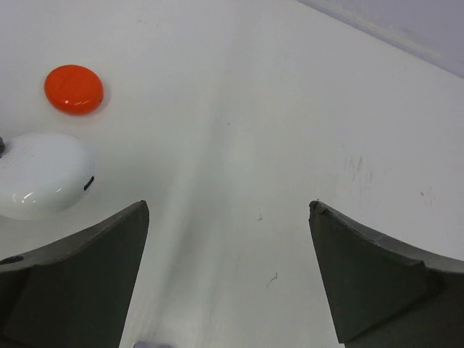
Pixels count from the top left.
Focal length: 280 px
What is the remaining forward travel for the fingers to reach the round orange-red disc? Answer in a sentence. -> Depth-wise, along the approach, the round orange-red disc lies in front of the fingers by 5.5in.
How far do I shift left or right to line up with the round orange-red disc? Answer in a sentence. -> The off-center distance of the round orange-red disc from the gripper centerline is 5.5in left.
